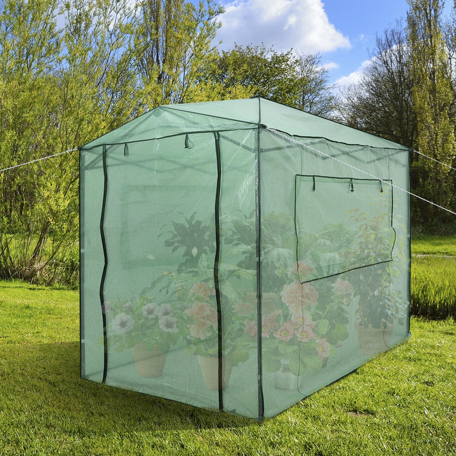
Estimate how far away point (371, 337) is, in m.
3.947
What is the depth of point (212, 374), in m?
2.836
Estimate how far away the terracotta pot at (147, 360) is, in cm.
311.1
